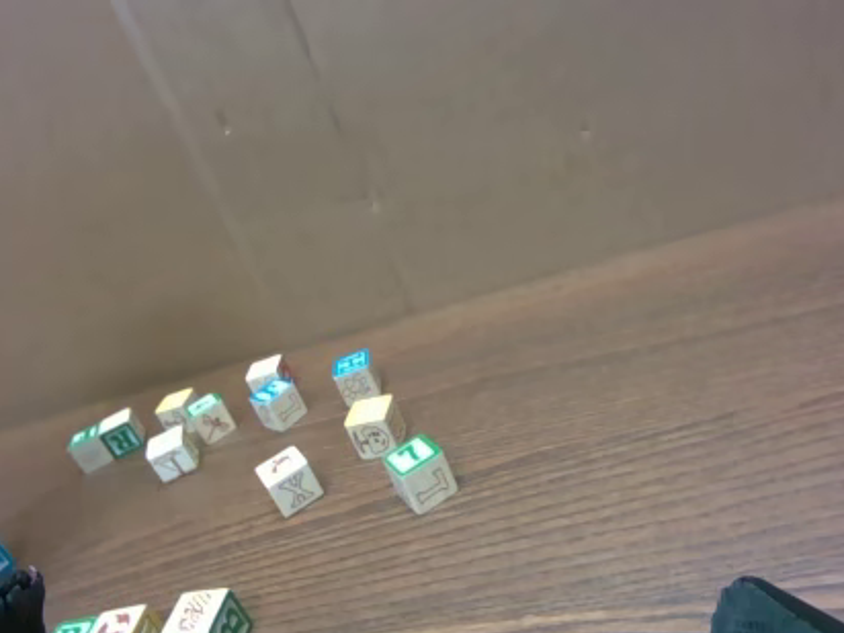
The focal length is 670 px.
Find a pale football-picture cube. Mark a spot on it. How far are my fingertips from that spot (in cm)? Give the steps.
Where the fingertips would meet: pixel (398, 610), depth ≈ 9.5 cm
Pale football-picture cube: pixel (207, 625), depth ≈ 33.4 cm
Forward = object depth - fingertip depth = 33.4 - 9.5 = 23.9 cm
Right of the fingertips ≈ -9.7 cm
Down from the fingertips ≈ 9.6 cm
Distance = sqrt(forward^2 + right^2 + down^2) = sqrt(23.9^2 + (-9.7)^2 + 9.6^2) = 27.5 cm
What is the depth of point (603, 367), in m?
0.452
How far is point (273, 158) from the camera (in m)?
0.594
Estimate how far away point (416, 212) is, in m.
0.597
